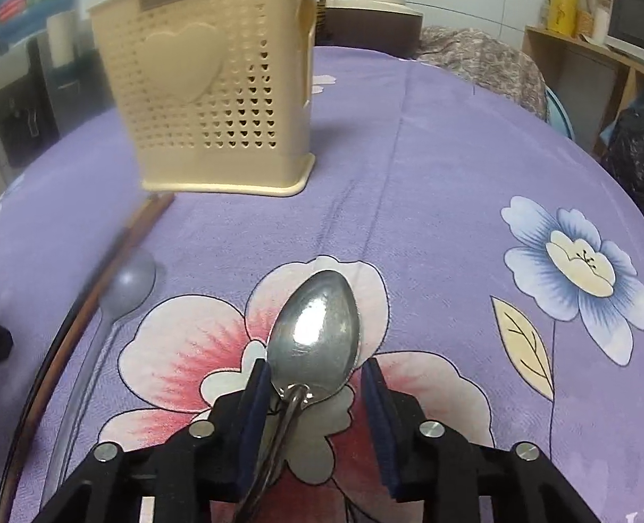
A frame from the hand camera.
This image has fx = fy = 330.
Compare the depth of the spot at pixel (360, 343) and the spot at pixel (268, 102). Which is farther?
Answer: spot at pixel (268, 102)
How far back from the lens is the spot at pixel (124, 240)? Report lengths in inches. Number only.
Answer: 7.2
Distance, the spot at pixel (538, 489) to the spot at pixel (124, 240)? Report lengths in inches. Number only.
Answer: 9.1
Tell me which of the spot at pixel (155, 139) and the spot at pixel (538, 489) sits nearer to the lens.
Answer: spot at pixel (538, 489)
